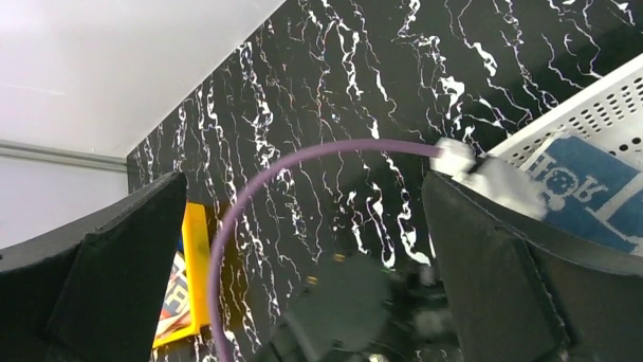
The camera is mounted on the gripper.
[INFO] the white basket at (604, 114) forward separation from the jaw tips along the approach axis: 17.1 centimeters
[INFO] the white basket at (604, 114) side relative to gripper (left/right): right
